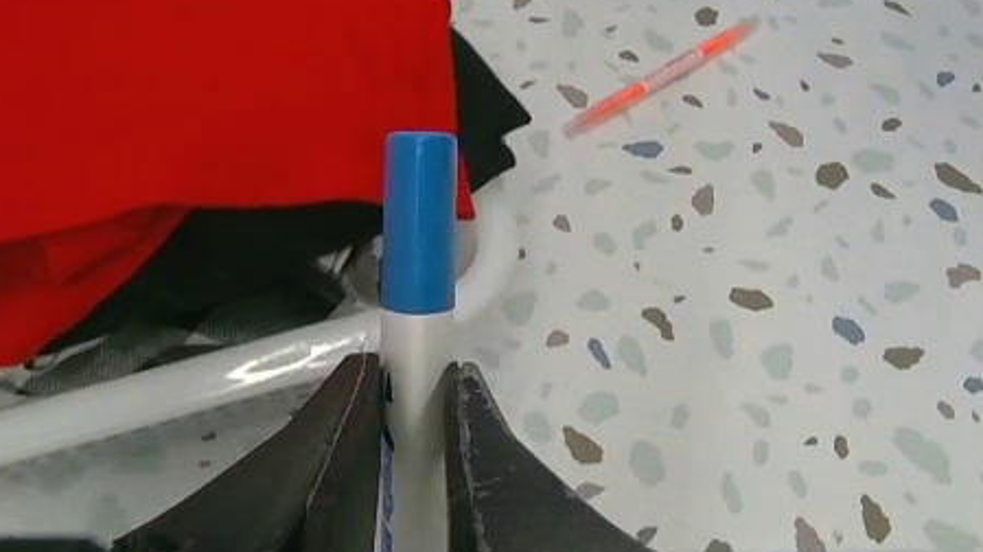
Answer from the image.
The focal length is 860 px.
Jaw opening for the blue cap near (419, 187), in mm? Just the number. 12
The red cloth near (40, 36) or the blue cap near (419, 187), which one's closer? blue cap
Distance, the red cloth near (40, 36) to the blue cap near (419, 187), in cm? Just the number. 19.1
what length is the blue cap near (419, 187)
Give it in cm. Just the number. 3.0
